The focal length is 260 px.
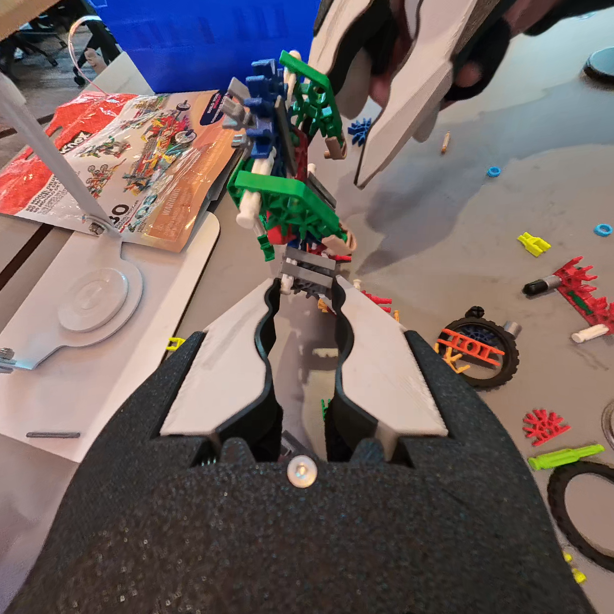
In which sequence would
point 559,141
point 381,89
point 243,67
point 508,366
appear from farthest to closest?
point 243,67 → point 559,141 → point 381,89 → point 508,366

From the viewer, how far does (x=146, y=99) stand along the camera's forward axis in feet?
1.21

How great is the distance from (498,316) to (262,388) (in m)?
0.18

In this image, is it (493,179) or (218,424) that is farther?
(493,179)

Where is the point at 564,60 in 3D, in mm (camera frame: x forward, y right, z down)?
(278, 278, -266)

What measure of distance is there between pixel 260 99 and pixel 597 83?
381 mm

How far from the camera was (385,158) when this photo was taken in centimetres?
14.4

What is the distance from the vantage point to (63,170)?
0.617 ft

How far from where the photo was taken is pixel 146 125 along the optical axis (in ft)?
1.10

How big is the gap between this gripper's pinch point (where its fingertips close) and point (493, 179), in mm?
205

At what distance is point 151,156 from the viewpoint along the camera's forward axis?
31.0cm

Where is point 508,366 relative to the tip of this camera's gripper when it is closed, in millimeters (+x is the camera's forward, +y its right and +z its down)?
(5, 122, 51)

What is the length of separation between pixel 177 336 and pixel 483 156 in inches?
12.43

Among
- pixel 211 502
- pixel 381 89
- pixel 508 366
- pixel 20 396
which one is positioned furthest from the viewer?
pixel 20 396

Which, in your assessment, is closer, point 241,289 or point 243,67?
point 241,289

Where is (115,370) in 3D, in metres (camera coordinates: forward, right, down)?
(0.201, -0.149, 0.049)

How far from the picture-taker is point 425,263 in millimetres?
203

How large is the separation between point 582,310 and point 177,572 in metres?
0.24

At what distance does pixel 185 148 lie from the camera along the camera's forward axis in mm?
293

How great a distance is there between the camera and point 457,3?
11.7 centimetres

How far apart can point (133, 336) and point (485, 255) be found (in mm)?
287

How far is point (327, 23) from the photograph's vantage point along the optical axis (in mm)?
148

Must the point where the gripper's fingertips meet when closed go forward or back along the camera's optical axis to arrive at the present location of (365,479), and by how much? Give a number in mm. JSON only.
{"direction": "back", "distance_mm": 102}

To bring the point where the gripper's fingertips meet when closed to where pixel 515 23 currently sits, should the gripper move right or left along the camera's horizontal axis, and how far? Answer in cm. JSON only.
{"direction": "right", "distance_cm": 13.2}

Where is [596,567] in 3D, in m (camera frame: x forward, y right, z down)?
(0.122, 0.137, 0.123)

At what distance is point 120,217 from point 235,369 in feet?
0.93

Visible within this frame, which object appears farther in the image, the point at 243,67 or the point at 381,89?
the point at 243,67
